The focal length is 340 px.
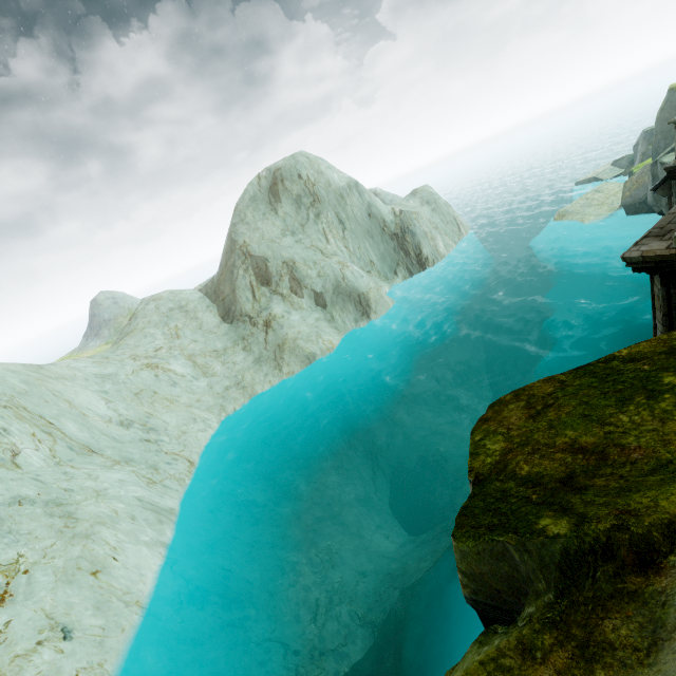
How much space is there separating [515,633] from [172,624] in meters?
12.4

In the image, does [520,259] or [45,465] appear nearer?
[45,465]

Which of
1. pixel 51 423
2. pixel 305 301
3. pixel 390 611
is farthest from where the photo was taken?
pixel 305 301

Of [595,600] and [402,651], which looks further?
[402,651]

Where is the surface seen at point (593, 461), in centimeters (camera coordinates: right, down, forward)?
(284, 137, 377)

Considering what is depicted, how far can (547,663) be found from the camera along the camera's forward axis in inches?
101

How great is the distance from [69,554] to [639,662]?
46.0 feet

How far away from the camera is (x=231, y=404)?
20.8 m

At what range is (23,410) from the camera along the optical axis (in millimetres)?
13312

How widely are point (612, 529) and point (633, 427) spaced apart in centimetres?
184

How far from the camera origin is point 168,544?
12828 mm

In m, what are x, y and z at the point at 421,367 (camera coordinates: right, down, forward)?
(6.46, 2.24, 26.02)

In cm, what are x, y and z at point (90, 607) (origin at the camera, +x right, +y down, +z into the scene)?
(-732, 798, 999)

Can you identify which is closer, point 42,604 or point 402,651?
point 42,604

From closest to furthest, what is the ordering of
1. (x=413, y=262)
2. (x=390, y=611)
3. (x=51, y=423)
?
(x=390, y=611), (x=51, y=423), (x=413, y=262)

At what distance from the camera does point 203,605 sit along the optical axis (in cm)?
1188

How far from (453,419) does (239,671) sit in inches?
669

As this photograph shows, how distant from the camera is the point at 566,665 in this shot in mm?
2473

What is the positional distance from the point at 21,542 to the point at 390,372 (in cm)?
1905

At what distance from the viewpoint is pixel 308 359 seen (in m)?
22.5

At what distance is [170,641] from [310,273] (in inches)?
846

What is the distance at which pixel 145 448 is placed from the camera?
16219mm

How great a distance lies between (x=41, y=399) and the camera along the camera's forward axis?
1444cm
